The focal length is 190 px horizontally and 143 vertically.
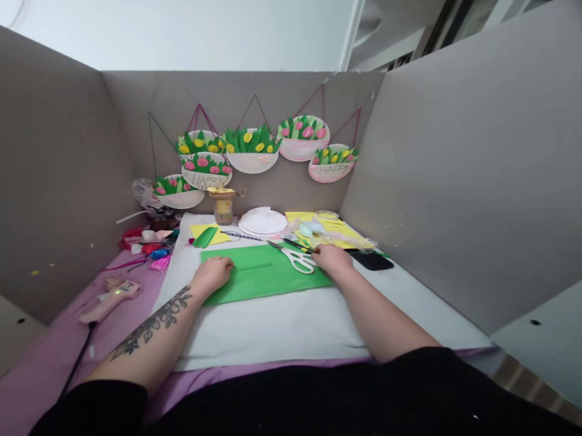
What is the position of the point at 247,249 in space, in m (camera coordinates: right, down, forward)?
(-0.131, 0.129, 0.564)

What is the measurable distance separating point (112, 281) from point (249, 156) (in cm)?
58.1

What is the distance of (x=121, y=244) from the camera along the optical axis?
1.549 ft

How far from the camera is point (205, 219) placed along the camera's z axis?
0.703 meters

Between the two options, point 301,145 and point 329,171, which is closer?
point 301,145

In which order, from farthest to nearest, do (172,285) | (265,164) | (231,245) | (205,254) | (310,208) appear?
(310,208), (265,164), (231,245), (205,254), (172,285)

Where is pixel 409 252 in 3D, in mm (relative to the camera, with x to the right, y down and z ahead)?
(290, 117, 564)

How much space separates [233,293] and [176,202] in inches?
19.38

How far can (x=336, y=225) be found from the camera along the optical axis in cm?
77.9

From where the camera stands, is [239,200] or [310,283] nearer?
[310,283]

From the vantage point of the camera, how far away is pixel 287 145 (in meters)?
0.633

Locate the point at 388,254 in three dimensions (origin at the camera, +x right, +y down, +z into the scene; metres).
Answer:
(0.268, 0.139, 0.617)

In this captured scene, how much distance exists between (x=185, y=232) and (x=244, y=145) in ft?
1.371

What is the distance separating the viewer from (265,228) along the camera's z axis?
0.678m

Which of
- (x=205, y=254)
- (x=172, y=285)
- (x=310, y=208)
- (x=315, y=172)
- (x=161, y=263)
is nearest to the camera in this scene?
(x=172, y=285)

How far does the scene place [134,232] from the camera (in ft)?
1.676

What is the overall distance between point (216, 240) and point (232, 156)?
35.9 cm

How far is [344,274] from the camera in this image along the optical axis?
1.378 ft

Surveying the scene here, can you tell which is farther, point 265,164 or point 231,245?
point 265,164

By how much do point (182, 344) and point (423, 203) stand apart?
25.03 inches

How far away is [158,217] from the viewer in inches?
24.77

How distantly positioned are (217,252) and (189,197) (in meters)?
0.316

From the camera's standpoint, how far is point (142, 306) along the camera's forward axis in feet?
1.077
